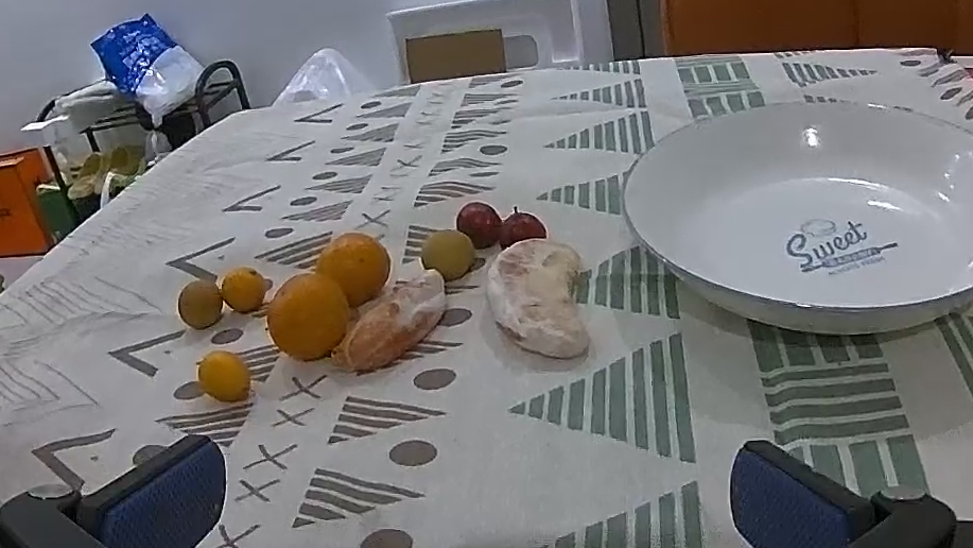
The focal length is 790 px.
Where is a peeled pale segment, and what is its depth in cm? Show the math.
Position in the image: (531, 297)
Opposite edges: (489, 304), (571, 296)
Size in the image = sqrt((571 - 489)**2 + (304 - 296)**2) = 82 px
Real size ~ 3.9 cm
Distance = focal length * real size / size in the image = 790 * 3.9 / 82 = 37.6 cm
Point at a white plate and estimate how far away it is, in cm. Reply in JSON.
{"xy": [801, 217], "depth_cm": 39.2}
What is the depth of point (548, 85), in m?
0.65
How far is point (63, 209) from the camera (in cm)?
222.7
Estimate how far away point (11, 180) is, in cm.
228.1
